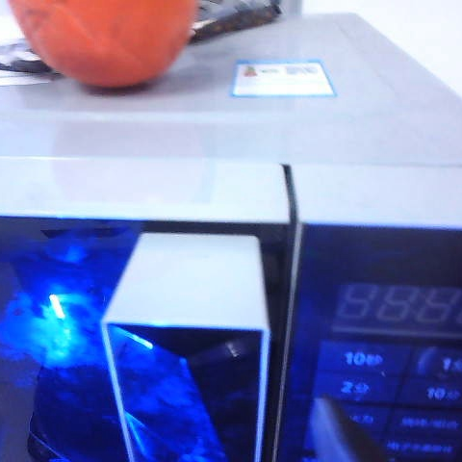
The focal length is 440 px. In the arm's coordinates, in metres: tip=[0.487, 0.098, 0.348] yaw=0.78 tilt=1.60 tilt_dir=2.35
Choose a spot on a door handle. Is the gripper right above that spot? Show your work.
Door handle: pixel (185, 337)
Where the gripper would land: (159, 399)
Error right in the image ≈ 0.007 m
Error up in the image ≈ 0.004 m
Image right, in the arm's axes = (cos(yaw), sin(yaw)) = (cos(0.78), sin(0.78)) = (0.711, 0.703)
Image up, in the arm's axes = (-sin(yaw), cos(yaw)) = (-0.703, 0.711)
Move = error right × image right + error up × image up = 0.007 × (0.711, 0.703) + 0.004 × (-0.703, 0.711) = (0.002, 0.008) m
Target = tip + move = (0.487, 0.098) + (0.002, 0.008) = (0.489, 0.106) m
Distance to move = √(0.002² + 0.008²) = 0.008 m
Lined up (within 0.02 m)? 0.008 < 0.02, so yes
